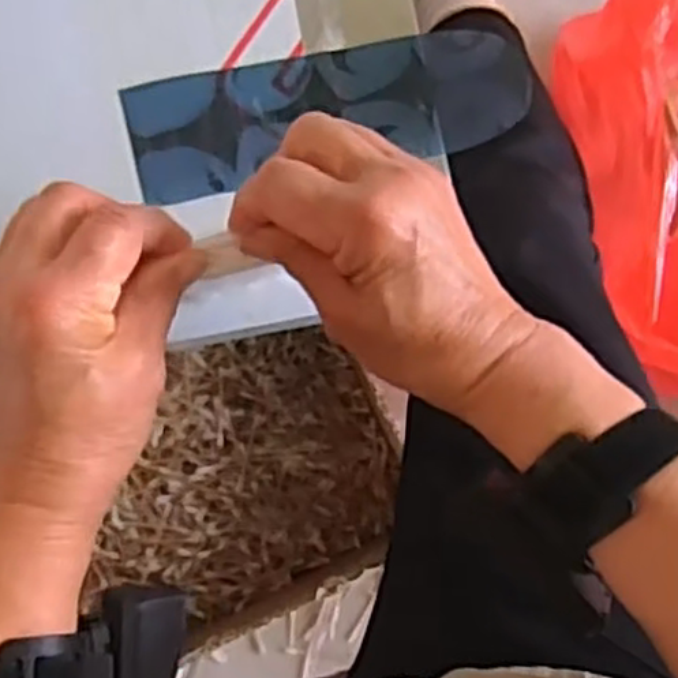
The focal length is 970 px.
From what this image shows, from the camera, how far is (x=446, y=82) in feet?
1.56

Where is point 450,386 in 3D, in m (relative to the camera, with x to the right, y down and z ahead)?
(0.041, 0.017, 0.348)

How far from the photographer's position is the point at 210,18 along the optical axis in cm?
47.4

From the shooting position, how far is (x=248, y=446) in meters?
0.85

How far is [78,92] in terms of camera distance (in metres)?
0.47

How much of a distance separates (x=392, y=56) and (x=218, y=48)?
0.08 meters

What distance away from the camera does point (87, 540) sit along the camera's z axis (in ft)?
1.14

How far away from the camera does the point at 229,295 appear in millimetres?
456

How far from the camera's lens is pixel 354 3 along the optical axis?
18.77 inches

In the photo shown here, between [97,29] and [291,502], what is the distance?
18.73 inches

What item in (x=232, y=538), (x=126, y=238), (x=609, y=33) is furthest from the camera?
(x=232, y=538)

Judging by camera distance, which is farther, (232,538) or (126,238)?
(232,538)

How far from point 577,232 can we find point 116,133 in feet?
0.89

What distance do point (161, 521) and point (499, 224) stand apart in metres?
0.46

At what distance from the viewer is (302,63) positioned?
0.47 m

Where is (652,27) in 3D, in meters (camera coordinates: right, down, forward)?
(0.232, -0.229, 0.700)

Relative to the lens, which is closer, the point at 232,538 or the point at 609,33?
the point at 609,33

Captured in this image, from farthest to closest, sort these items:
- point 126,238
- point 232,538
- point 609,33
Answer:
1. point 232,538
2. point 609,33
3. point 126,238

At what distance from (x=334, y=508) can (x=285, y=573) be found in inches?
2.73

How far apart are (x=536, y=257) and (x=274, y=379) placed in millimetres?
380

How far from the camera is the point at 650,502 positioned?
31.7cm

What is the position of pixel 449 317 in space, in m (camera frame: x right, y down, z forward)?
(0.040, -0.008, 0.342)
